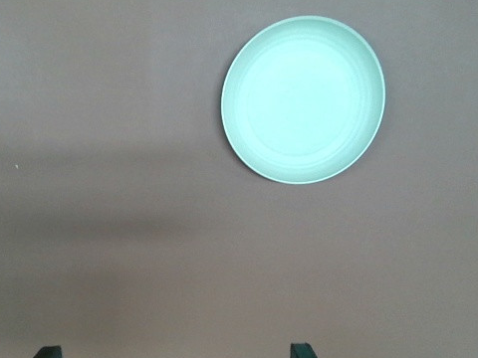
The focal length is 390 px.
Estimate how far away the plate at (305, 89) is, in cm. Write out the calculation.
Physical size: about 22.7 cm
Edge pixels: (303, 16), (303, 183)
Apparent size = 183 - 16 = 167 px
Distance from the camera = focal length * physical size / apparent size = 390 * 22.7 / 167 = 53.0 cm
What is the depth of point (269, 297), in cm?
63.9
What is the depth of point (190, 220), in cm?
60.8
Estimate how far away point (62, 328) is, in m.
0.673
